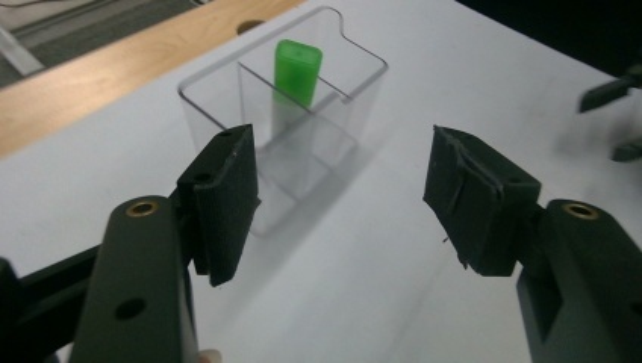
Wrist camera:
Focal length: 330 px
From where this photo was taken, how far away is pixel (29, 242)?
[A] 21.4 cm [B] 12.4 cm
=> A
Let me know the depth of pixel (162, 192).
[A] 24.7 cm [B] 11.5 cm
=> A
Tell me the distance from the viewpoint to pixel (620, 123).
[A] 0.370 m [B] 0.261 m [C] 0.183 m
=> A
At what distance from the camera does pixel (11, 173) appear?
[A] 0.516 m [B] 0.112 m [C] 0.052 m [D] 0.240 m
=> D
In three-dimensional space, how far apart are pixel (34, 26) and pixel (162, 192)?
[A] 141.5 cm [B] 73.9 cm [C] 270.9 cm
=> A
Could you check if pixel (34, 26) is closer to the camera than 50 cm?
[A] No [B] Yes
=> A
